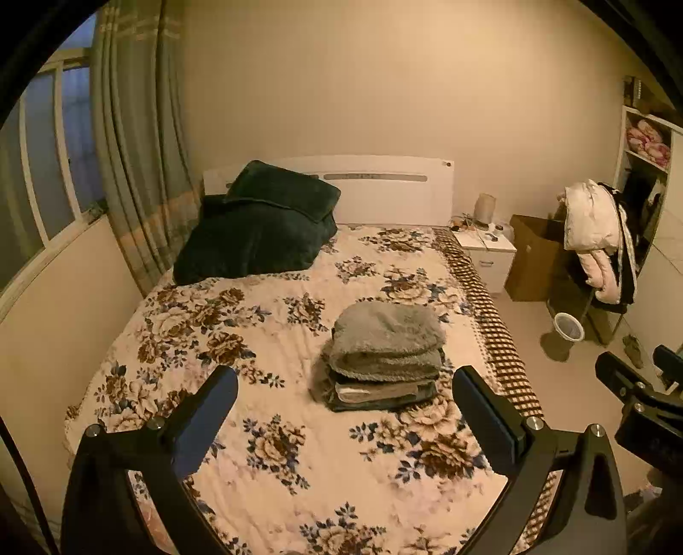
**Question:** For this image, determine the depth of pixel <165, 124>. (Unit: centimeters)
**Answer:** 117.2

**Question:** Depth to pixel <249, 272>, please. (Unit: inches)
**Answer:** 51.0

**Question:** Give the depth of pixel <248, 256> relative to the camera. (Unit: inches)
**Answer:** 50.7

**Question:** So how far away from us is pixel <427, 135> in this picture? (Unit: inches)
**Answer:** 58.7

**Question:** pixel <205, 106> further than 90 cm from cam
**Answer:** Yes

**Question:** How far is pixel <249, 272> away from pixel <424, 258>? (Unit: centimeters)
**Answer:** 94.1

